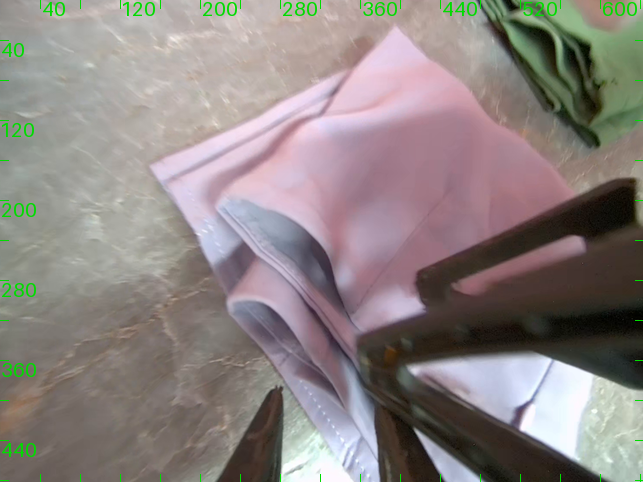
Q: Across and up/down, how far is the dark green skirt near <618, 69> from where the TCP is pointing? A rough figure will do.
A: Right: 26 cm, up: 10 cm.
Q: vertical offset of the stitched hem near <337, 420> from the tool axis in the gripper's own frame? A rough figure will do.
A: Down: 6 cm.
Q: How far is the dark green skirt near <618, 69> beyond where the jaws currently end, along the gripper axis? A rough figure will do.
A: 24 cm.
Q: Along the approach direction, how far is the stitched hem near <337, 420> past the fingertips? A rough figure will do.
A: 3 cm.
